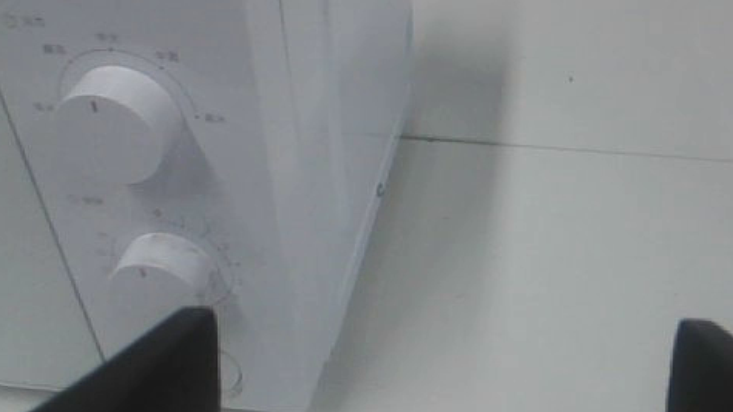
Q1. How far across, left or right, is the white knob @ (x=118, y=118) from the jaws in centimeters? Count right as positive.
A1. -10

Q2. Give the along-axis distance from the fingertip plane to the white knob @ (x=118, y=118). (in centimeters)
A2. 14

